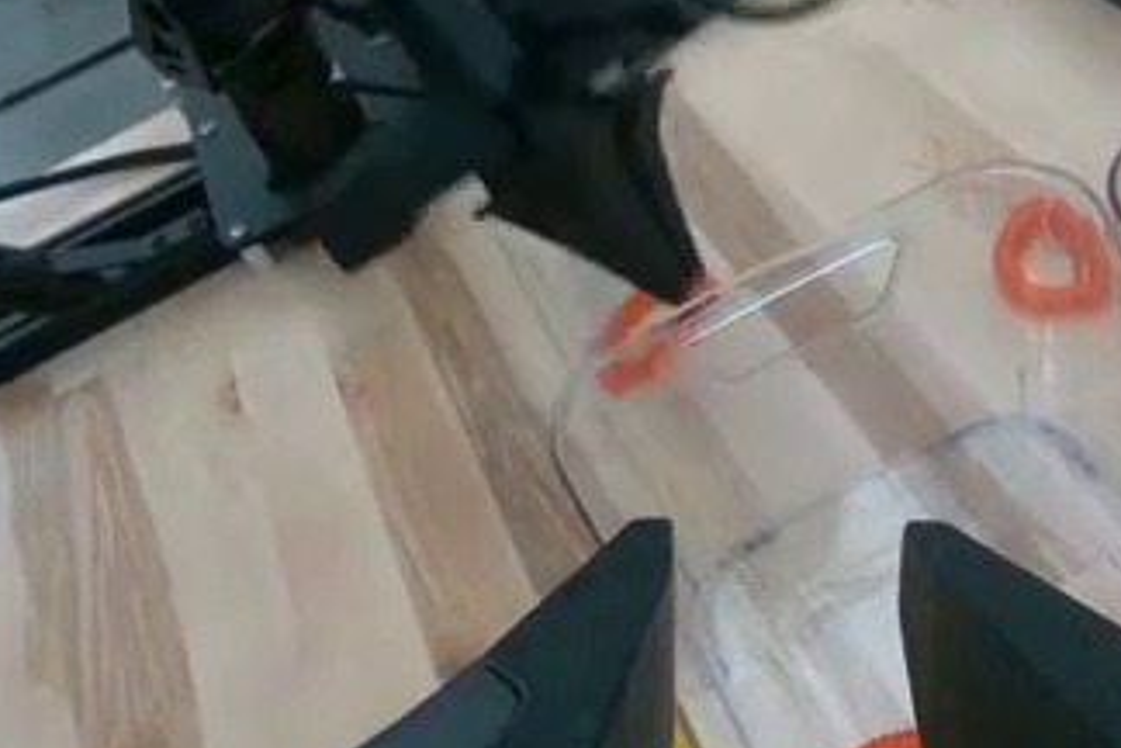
Input: How far is the orange coil at (1043,219) from where the picture was taken? (Unit: millimeters)
Output: 452mm
Input: Edge to edge, how wide is the orange coil at (1043,219)? (Unit: millimeters)
Output: 43mm
